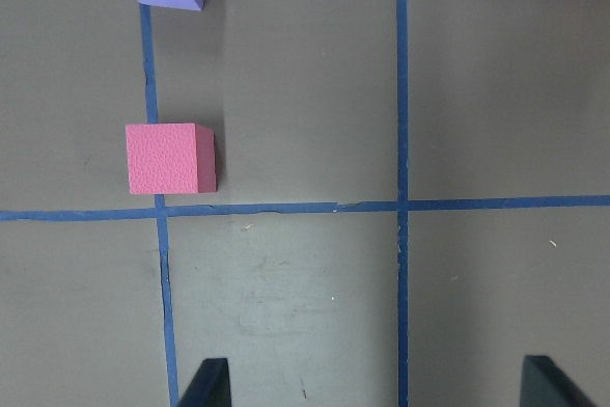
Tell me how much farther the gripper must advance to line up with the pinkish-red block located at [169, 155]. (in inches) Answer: Around 10.7 in
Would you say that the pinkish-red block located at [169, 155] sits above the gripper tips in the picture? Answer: Yes
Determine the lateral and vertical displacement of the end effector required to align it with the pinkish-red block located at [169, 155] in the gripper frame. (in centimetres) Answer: 16.4 cm to the left; 6.3 cm up
